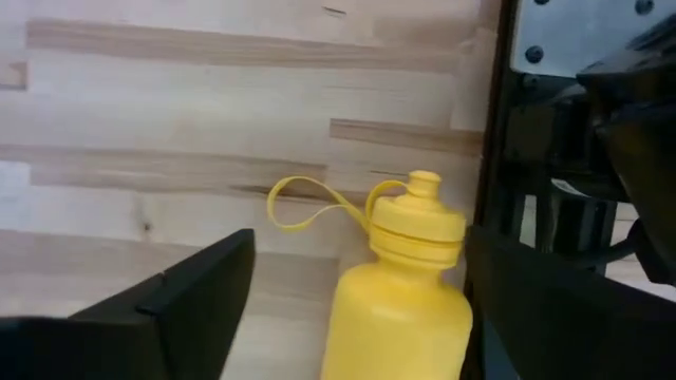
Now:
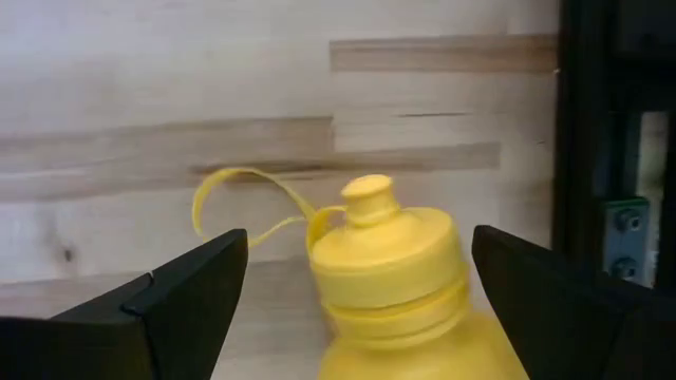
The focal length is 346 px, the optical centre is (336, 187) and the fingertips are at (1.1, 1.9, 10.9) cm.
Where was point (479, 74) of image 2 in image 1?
[429, 151]
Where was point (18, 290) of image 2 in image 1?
[110, 243]
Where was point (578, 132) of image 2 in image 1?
[485, 199]
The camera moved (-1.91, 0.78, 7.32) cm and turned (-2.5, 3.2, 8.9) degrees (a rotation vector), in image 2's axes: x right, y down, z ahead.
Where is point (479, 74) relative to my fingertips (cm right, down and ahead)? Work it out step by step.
Same point in image 1: (429, 151)
Lens distortion: small
Without the rotation = (429, 151) rotated by (2.5, -3.2, -8.9) degrees = (401, 124)
Parallax in x = 401 - 479 = -78 px
Pixels from centre = 401 - 336 = 65 px
Depth = (focal length * move right - pixels from centre * move ahead) / parallax = (346 * (-1.91) - 65 * 7.32) / (-78) = (-660.86 - 475.8) / (-78) = -1136.66 / (-78) = 14.6 cm
Right of the camera = (x - centre x) * depth / focal length = (479 - 336) * 14.6 / 346 = 6.0 cm
Down from the camera = (y - centre y) * depth / focal length = (74 - 187) * 14.6 / 346 = -4.8 cm
From the fingertips = (right, down, depth) - fingertips = (6.0, -4.8, 14.6) - (1.1, 1.9, 10.9) = (4.9, -6.7, 3.7) cm
If I closed now, would that point be between the fingertips? no
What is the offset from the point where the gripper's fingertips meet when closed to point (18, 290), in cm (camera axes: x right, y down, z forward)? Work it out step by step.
Same point in image 1: (110, 243)
Lens distortion: small
Without the rotation = (110, 243) rotated by (2.5, -3.2, -8.9) degrees = (94, 266)
Parallax in x = 94 - 18 = 76 px
Pixels from centre = 94 - 336 = -242 px
Depth = (focal length * move right - pixels from centre * move ahead) / parallax = (346 * (-1.91) - (-242) * 7.32) / 76 = (-660.86 - (-1771.44)) / 76 = 1110.58 / 76 = 14.6 cm
Right of the camera ≈ -13.6 cm
Down from the camera ≈ 4.4 cm
From the fingertips = (right, down, depth) - fingertips = (-13.6, 4.4, 14.6) - (1.1, 1.9, 10.9) = (-14.7, 2.5, 3.7) cm
If I closed now, would that point be between the fingertips? no
